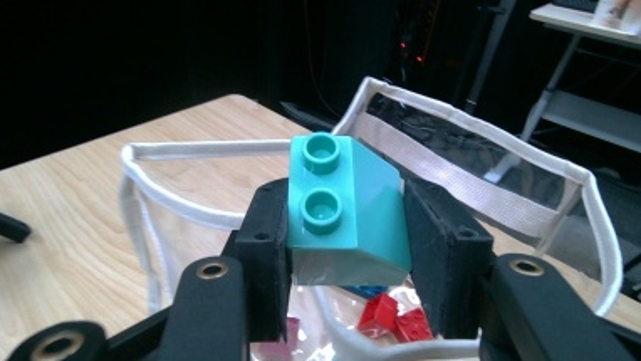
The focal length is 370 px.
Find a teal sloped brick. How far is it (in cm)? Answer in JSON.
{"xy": [346, 210], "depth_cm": 9.0}
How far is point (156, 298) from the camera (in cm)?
29.0
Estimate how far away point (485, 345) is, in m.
0.07
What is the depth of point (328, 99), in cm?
179.4
